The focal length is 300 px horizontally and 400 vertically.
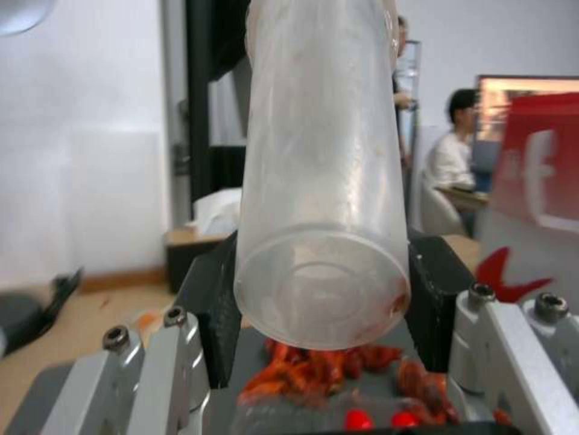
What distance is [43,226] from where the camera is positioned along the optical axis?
1.819ft

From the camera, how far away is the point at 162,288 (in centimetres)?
57.8

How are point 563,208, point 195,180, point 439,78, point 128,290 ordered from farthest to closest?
point 439,78 > point 195,180 > point 128,290 > point 563,208

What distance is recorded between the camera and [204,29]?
0.727 metres

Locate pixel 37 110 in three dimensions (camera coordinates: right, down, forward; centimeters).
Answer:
(-45.5, -15.2, 52.6)

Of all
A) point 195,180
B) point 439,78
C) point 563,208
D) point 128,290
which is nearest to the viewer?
point 563,208

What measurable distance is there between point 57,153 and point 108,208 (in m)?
0.115

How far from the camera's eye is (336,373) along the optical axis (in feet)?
1.125

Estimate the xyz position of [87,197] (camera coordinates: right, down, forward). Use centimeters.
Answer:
(-37.8, -3.5, 54.7)

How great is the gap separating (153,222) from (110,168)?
10.9 cm

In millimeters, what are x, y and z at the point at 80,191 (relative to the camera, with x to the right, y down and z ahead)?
(-389, -44, 543)

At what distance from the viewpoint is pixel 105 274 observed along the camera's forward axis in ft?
1.909

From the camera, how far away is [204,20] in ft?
2.365

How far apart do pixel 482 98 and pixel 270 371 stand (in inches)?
62.36

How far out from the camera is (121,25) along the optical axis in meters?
0.554

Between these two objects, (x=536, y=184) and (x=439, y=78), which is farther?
(x=439, y=78)

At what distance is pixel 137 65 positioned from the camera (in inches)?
22.62

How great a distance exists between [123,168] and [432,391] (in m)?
0.571

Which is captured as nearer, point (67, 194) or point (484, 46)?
point (67, 194)

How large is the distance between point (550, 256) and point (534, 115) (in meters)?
0.164

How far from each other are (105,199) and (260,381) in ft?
1.367

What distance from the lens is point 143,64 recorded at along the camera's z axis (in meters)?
0.579

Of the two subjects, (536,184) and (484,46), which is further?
(484,46)
